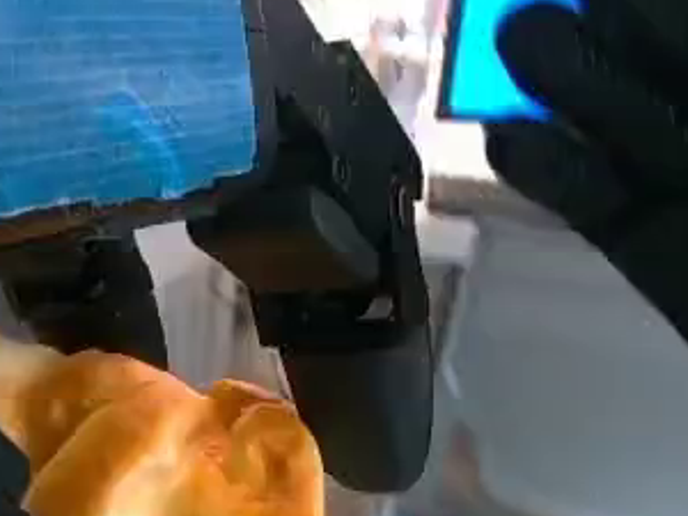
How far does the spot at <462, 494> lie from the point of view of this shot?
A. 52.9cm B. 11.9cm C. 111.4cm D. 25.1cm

C.

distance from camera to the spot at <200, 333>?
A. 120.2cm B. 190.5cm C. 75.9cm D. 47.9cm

B.

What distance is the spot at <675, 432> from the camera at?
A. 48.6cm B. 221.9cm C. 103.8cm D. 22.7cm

C.

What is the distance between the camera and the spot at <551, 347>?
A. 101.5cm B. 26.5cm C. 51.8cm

A.

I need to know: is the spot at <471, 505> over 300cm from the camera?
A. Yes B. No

B.

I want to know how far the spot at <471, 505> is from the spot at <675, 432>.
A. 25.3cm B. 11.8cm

A.

